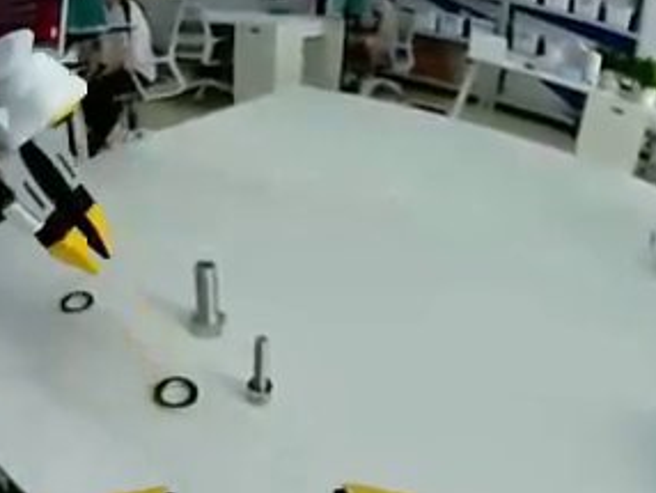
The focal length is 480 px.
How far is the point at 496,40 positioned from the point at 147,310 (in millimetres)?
2872

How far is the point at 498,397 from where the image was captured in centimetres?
38.1

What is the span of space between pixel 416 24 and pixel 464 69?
763 mm

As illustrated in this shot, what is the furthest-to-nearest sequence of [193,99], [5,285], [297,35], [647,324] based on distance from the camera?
[193,99] > [297,35] > [647,324] > [5,285]

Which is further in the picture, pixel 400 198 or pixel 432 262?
pixel 400 198

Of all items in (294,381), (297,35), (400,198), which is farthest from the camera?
(297,35)

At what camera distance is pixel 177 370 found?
1.214ft

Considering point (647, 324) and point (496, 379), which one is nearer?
point (496, 379)

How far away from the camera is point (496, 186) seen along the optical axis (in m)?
0.800

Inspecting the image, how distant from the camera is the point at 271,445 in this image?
0.319 meters

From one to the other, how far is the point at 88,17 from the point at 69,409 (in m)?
2.016

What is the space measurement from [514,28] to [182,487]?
5.476 metres

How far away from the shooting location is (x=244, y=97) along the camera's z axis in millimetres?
3707

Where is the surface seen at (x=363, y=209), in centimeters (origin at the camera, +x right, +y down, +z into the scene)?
(4.9, -5.0, 66.3)

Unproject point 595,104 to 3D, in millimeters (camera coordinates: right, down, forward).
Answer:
(1600, -833, 2462)

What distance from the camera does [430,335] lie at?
445 millimetres

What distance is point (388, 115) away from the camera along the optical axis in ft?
3.702

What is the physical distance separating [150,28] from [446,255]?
2747 mm

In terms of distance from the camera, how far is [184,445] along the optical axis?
30.7cm

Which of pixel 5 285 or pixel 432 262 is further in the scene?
pixel 432 262

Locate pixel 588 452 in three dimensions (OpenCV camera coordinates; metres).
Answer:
(0.222, 0.161, 0.333)

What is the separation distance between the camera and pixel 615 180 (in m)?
0.962

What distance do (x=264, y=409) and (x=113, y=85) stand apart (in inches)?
99.50
